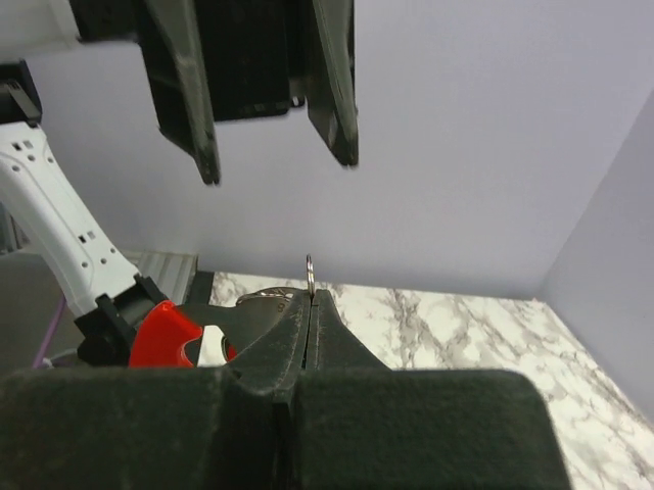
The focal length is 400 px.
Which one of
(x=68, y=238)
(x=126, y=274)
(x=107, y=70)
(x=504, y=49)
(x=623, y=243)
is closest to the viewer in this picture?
(x=68, y=238)

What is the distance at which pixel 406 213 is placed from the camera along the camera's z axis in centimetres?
75.9

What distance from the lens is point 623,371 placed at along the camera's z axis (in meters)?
0.699

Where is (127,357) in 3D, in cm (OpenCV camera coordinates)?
(-20.7, 11.3, 40.6)

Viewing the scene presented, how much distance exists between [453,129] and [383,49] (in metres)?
0.181

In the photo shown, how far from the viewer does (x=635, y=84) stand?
2.226ft

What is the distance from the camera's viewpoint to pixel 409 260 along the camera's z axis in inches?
32.32

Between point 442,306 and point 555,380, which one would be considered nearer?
point 555,380

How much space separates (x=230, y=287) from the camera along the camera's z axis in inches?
27.66

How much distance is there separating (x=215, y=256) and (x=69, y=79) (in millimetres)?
356

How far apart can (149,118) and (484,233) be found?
64.4 cm

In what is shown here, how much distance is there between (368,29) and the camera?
1.904ft

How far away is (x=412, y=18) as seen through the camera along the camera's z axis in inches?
22.87

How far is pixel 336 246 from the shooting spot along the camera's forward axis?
0.779 m

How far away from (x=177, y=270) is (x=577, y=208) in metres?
0.788

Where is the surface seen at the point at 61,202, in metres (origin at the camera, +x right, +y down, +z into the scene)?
(-0.271, -0.045, 0.402)

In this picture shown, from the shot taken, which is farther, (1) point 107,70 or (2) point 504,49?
(2) point 504,49
